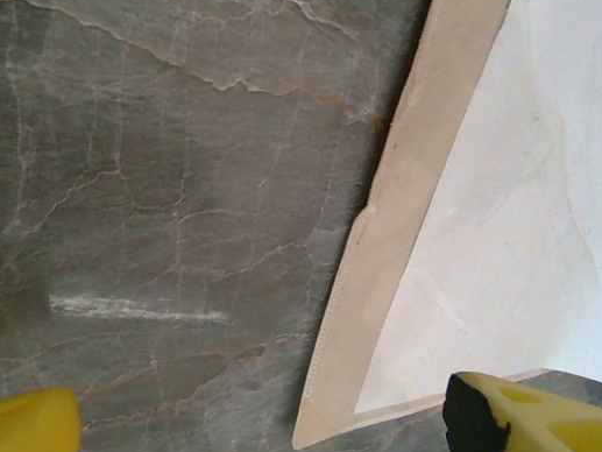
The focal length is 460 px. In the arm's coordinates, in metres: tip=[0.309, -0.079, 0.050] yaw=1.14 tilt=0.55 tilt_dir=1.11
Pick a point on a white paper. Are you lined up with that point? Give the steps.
White paper: at (517, 283)
Spot straight below the gripper: (184, 301)
Offset right in the picture ≈ 0.161 m
Offset up in the picture ≈ -0.049 m (measured parallel to the ground, though from here the point appears above the landing spot)
Picture right, in the arm's axes = (cos(yaw), sin(yaw)) = (cos(1.14), sin(1.14)) = (0.418, 0.909)
Picture up, in the arm's axes = (-sin(yaw), cos(yaw)) = (-0.909, 0.418)
Move = offset right × picture right + offset up × picture up = 0.161 × (0.418, 0.909) + (-0.049) × (-0.909, 0.418) = (0.112, 0.126) m
Goal = tip + move = (0.309, -0.079) + (0.112, 0.126) = (0.421, 0.047) m
Length of the move = √(0.112² + 0.126²) = 0.169 m
Lined up (within 0.02 m)? 0.169 ≥ 0.02, so no
